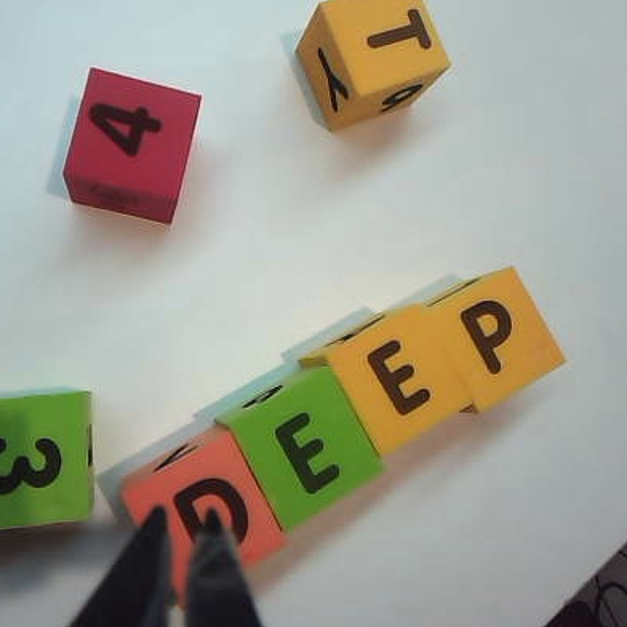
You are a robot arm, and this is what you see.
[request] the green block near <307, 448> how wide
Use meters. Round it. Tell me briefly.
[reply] Edge to edge, the green block near <307, 448> spans 0.05 meters.
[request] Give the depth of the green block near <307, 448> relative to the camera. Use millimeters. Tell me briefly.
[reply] The range from the camera to the green block near <307, 448> is 306 millimeters.
